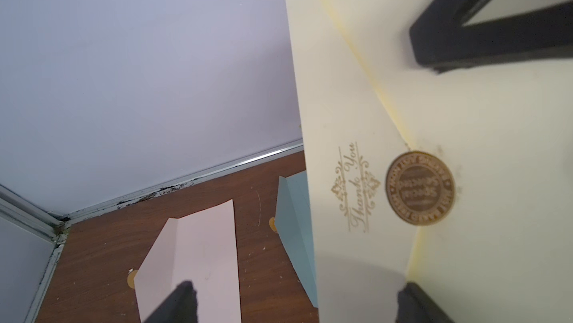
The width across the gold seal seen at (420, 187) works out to 2 centimeters.
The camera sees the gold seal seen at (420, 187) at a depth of 9 centimeters.
